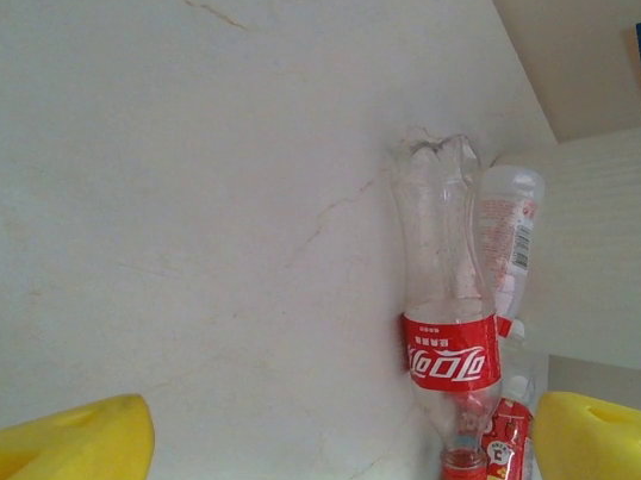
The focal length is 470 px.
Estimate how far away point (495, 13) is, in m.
0.516
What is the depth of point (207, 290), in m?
0.199
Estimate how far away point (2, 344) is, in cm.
13.9
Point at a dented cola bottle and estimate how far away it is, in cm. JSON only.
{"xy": [448, 318], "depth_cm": 29.5}
